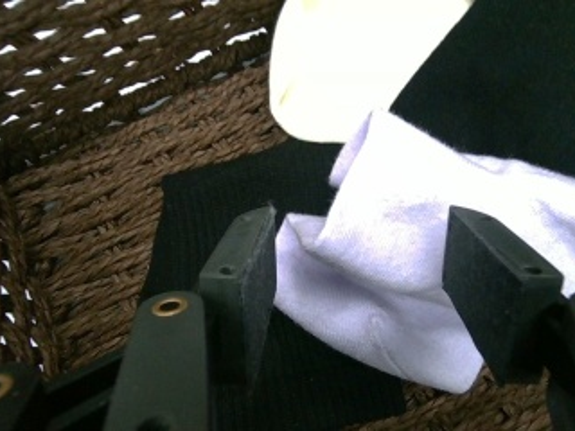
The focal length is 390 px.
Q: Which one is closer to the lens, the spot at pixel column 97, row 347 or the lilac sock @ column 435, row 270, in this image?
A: the lilac sock @ column 435, row 270
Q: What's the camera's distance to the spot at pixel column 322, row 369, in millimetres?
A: 136mm
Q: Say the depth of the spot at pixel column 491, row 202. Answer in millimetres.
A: 92mm
